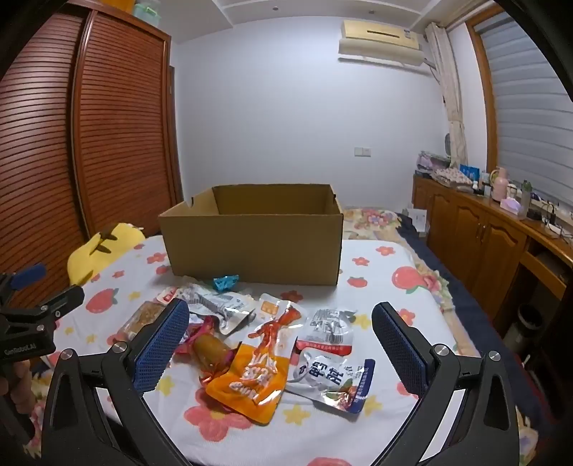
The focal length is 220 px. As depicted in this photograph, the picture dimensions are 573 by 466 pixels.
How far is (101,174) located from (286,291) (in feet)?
3.072

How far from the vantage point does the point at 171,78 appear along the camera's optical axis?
1682 mm

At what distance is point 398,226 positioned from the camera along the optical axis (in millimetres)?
1241

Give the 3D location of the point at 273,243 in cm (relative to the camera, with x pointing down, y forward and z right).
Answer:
(0.8, 32.4, -1.0)

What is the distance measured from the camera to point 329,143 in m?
1.950

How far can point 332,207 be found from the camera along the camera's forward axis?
0.396m

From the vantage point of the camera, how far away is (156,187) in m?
1.118

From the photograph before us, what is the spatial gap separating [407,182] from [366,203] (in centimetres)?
51.3

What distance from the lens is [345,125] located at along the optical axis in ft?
6.080

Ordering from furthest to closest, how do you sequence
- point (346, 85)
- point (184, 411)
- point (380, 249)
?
1. point (346, 85)
2. point (380, 249)
3. point (184, 411)

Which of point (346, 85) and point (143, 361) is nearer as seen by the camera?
point (143, 361)

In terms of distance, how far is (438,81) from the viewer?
142.0 cm

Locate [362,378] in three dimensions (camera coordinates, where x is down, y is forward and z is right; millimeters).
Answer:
(140, 176, 82)

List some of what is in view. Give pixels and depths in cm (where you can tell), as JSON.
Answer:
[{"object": "teal wrapper", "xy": [225, 282], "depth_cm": 31.7}, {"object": "white-and-blue pouch", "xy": [332, 376], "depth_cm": 17.9}, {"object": "wooden cabinet", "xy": [476, 232]}, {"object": "open cardboard box", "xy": [250, 247], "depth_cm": 33.2}, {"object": "orange pouch", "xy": [254, 369], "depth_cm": 19.3}]

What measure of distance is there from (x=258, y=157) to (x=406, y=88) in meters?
1.725

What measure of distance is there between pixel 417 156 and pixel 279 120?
4.767 ft

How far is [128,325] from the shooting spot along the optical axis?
0.231m

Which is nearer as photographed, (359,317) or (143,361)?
(143,361)
